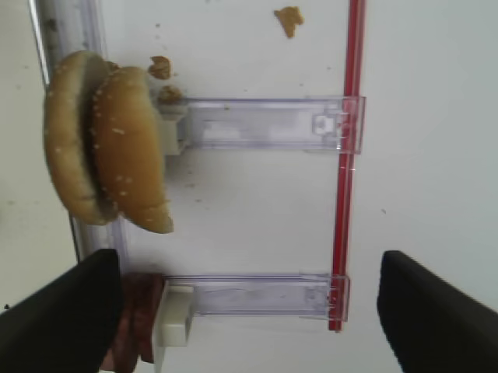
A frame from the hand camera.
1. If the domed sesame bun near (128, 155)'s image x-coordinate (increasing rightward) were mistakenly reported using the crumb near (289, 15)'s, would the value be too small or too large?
Too large
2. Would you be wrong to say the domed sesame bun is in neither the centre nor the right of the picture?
No
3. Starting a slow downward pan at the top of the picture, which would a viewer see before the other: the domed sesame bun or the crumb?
The crumb
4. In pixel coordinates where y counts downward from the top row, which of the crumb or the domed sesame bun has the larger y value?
The domed sesame bun
